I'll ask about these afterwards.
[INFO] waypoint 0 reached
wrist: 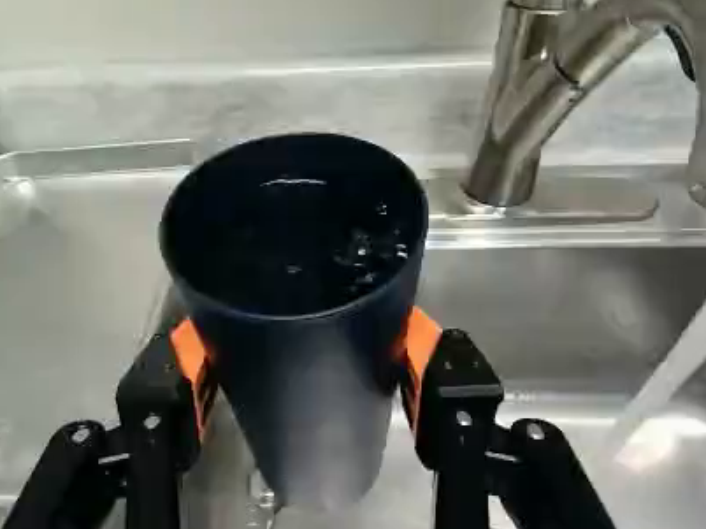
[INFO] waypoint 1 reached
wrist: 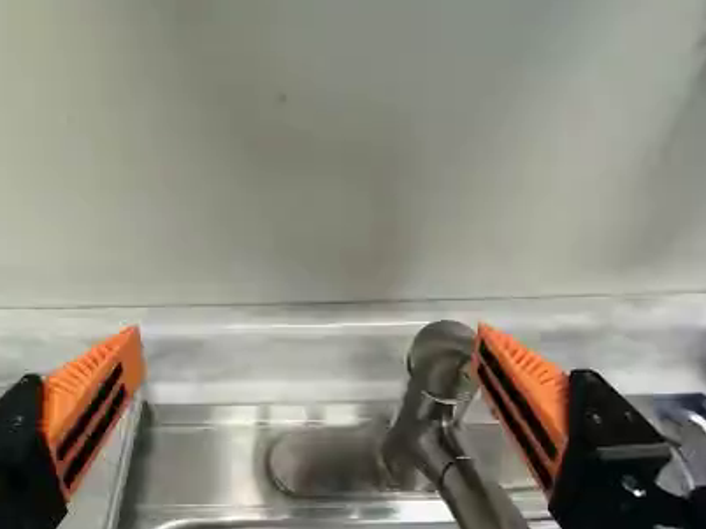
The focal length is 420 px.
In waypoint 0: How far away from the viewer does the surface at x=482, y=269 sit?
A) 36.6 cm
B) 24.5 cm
A
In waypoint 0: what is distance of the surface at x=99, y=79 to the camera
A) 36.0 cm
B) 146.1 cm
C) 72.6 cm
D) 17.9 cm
A
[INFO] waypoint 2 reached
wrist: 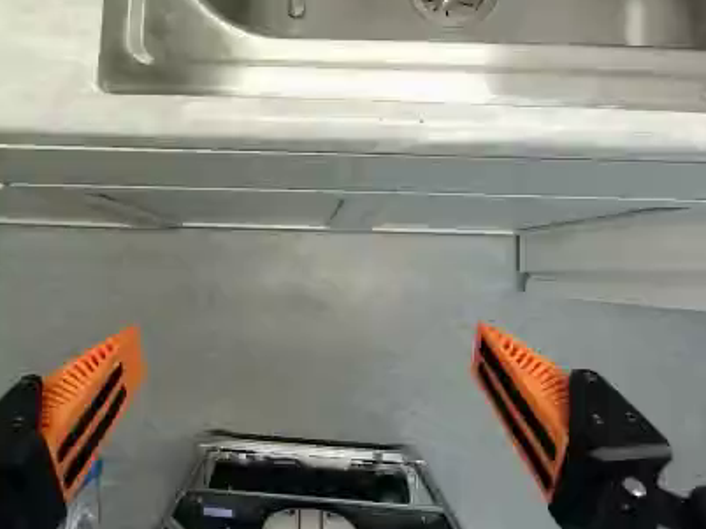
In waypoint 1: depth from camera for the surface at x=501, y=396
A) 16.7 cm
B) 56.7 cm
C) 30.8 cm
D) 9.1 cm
A
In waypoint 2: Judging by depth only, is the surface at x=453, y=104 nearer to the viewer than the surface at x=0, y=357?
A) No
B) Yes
B
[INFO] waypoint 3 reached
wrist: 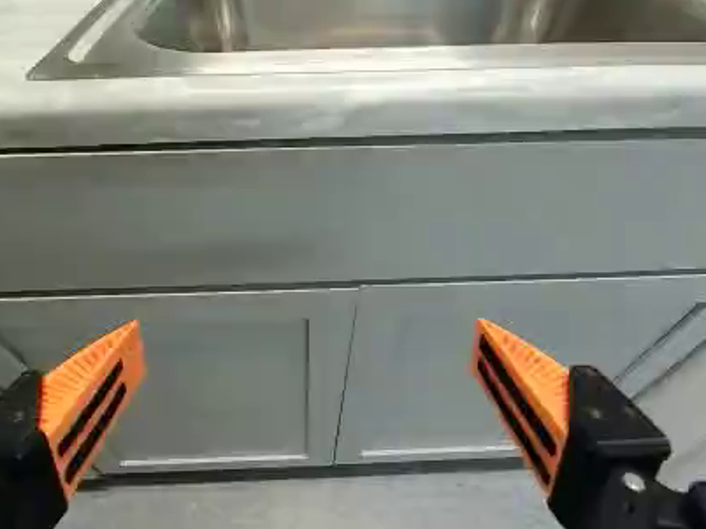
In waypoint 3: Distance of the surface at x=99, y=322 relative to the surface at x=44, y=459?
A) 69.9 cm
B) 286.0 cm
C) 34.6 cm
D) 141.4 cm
C
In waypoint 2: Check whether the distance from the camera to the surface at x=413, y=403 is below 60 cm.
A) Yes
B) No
B
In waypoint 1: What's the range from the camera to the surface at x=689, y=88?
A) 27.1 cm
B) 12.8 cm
A
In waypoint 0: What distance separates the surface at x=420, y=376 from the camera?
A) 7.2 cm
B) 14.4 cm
B
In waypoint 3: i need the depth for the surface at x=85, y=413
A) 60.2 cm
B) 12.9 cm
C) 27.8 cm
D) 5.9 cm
B
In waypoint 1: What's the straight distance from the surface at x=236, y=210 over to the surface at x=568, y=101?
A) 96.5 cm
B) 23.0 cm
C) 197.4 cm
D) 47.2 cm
B
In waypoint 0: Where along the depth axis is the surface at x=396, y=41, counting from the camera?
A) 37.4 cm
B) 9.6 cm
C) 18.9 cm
A
